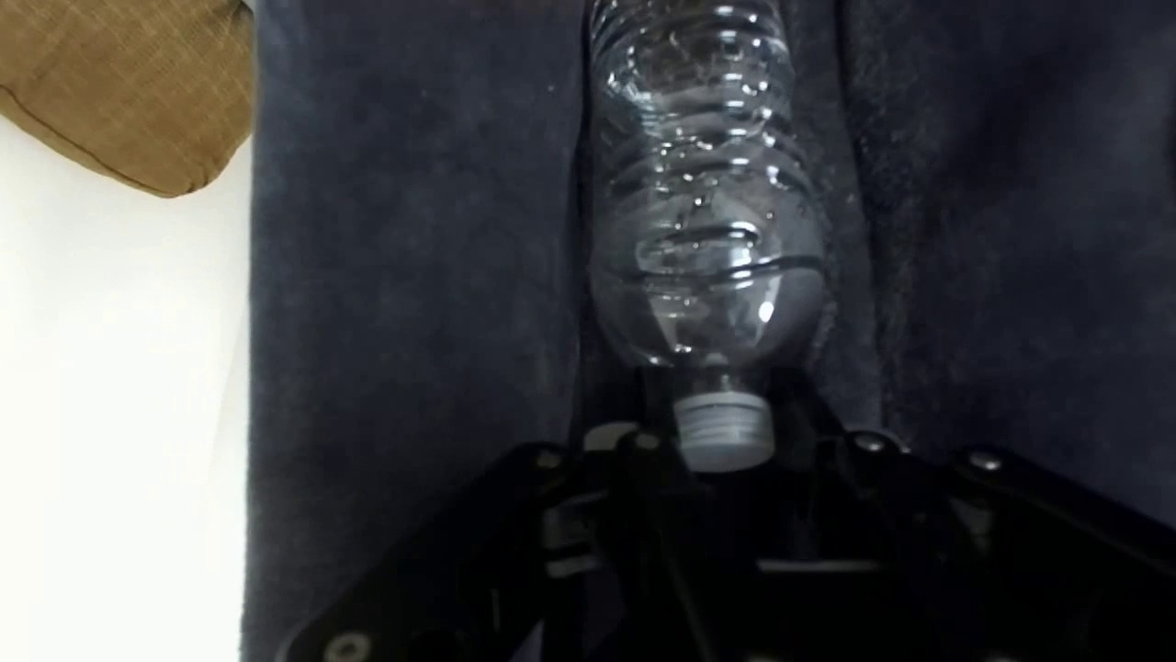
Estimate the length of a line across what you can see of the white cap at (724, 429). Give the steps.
Actual size ~ 1.8 cm
Edges: (720, 391), (730, 471)
Size in pixels = sqrt((730 - 720)**2 + (471 - 391)**2) = 81 px
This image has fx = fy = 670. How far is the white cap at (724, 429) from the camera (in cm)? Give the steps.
Distance from the camera = focal length * actual size / size in pixels = 670 * 1.8 / 81 = 14.9 cm
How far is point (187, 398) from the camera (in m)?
1.37
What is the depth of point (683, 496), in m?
0.10
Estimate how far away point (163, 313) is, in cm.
126.0
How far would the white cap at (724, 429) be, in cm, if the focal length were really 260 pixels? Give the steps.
Distance from the camera = focal length * actual size / size in pixels = 260 * 1.8 / 81 = 5.8 cm
